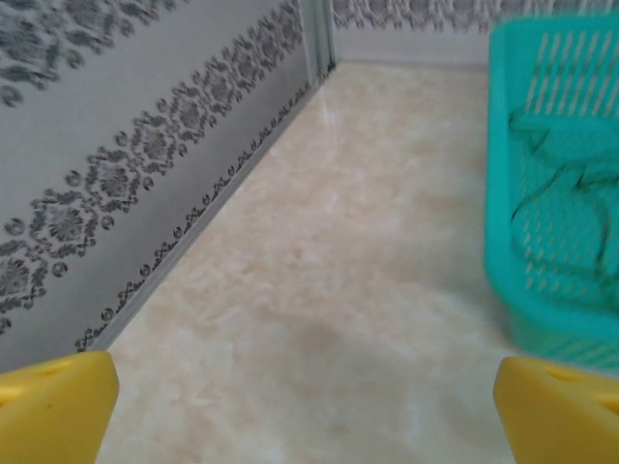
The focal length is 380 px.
Could you tell me how far apart the teal basket at x=500, y=192 and the point at x=296, y=34 really are (mm)?
Answer:
476
What's the straight distance from the point at x=347, y=18 over to the point at x=254, y=166 (mm)?
Answer:
316
what depth is the point at x=347, y=18 at
Give it in mm.
Answer:
591
What's the depth of the teal basket at x=500, y=192 in this frame (mm)?
Answer:
226
I'd like to know which is nearer the camera: the point at x=254, y=166 or the point at x=467, y=379.
Answer:
point at x=467, y=379
Which is the closer of the two, the point at x=452, y=359 or the point at x=189, y=235?
Answer:
point at x=452, y=359
